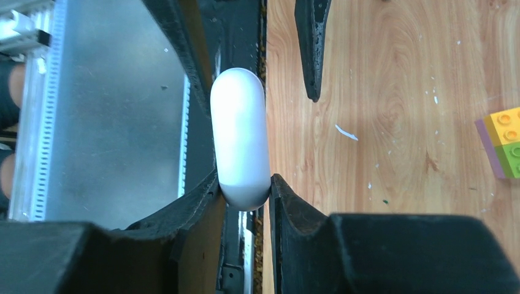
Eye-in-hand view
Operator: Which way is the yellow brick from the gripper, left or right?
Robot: Right, that's it.
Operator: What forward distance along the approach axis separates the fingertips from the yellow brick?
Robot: About 0.094 m, forward only.
